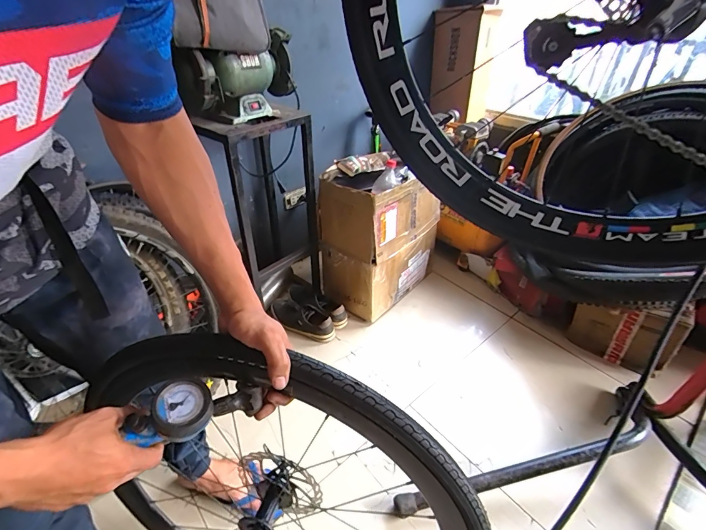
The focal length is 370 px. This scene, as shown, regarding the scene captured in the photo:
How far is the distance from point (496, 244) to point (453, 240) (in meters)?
0.236

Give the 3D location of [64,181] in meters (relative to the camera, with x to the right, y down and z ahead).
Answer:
(-0.358, -0.104, 0.452)

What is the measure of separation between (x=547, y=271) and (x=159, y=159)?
1200 mm

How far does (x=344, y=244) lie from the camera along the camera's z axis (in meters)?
1.282

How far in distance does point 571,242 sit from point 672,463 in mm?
829

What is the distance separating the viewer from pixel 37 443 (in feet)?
1.089

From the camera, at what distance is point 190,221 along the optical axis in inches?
15.88

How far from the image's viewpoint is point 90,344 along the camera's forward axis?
540 millimetres

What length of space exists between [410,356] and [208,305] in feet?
2.210

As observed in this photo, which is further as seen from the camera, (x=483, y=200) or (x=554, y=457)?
(x=554, y=457)

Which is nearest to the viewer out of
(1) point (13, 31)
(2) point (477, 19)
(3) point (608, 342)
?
(1) point (13, 31)

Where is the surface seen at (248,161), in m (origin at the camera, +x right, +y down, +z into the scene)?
(-0.364, -0.362, 1.276)

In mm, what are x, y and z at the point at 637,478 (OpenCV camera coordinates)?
(712, 534, 914)

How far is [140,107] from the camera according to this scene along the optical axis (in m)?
0.338

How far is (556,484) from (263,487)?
0.763 m

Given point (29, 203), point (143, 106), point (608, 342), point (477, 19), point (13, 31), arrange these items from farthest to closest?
point (477, 19), point (608, 342), point (29, 203), point (143, 106), point (13, 31)

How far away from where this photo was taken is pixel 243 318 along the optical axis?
424 mm

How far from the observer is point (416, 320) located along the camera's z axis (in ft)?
4.714

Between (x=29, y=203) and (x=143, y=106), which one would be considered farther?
(x=29, y=203)

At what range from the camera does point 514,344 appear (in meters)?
1.304

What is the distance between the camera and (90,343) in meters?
0.539

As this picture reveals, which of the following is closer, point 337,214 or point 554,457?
point 554,457

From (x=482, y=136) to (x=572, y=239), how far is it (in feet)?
3.386
